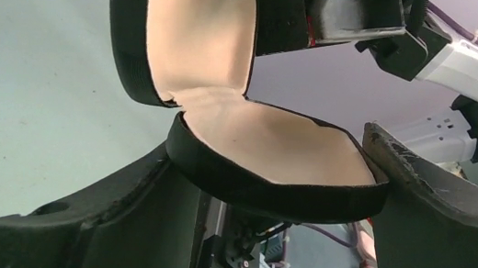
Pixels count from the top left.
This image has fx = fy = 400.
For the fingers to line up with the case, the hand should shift 1mm to the left.
